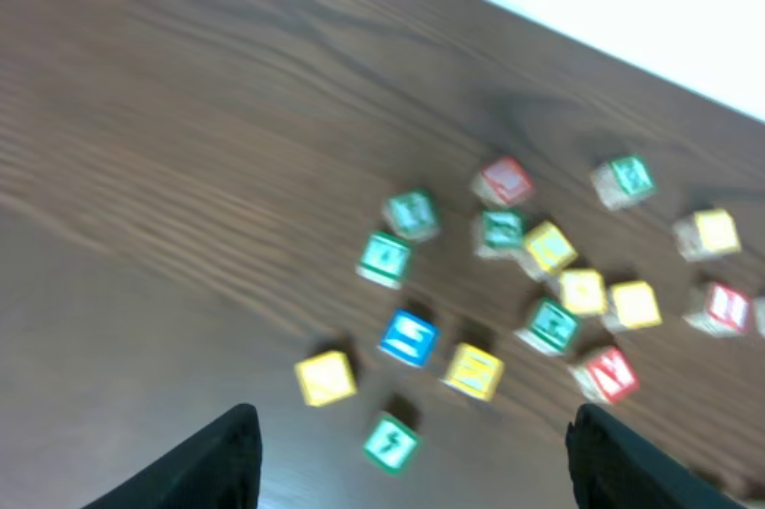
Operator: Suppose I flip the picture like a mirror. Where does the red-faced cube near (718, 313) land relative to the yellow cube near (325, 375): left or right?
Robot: left
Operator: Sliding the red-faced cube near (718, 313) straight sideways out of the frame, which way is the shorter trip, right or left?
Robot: right
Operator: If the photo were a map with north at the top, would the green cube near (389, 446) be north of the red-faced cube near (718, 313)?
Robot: no
